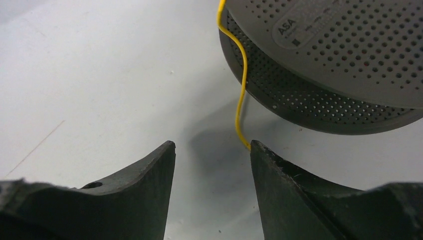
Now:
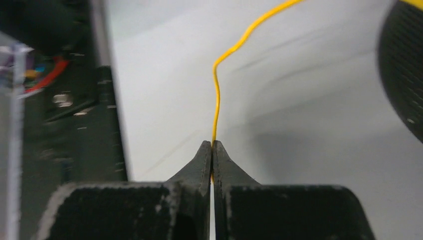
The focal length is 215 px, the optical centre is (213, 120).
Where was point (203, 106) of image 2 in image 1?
[59, 97]
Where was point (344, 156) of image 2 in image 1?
[193, 121]
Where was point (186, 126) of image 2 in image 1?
[41, 121]
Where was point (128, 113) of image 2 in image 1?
out of view
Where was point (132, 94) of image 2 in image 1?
out of view
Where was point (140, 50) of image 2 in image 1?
out of view
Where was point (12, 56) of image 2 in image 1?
out of view
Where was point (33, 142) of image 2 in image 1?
out of view
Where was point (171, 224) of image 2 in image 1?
on the gripper
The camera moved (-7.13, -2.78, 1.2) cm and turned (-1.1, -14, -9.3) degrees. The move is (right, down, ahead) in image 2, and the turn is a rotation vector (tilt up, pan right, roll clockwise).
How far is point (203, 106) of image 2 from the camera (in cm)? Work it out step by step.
In image 1: (59, 97)
Lens distortion: small
Without the rotation = (59, 97) rotated by (1.1, 14, 9.3) degrees = (132, 78)
Shift in x = 132 - 203 = -71 px
Pixels from centre = 132 - 213 = -81 px
Depth = (focal length · move right - pixels from centre · move ahead) / shift = (215 · (-7.13) - (-81) · 1.2) / (-71) = (-1532.95 - (-97.2)) / (-71) = -1435.75 / (-71) = 20.2 cm
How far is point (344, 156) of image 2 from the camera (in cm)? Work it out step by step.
In image 1: (193, 121)
Lens distortion: small
Without the rotation = (193, 121) rotated by (1.1, 14, 9.3) degrees = (246, 118)
Shift in x = 246 - 344 = -98 px
Pixels from centre = 246 - 213 = 33 px
Depth = (focal length · move right - pixels from centre · move ahead) / shift = (215 · (-7.13) - 33 · 1.2) / (-98) = (-1532.95 - 39.6) / (-98) = -1572.55 / (-98) = 16.0 cm
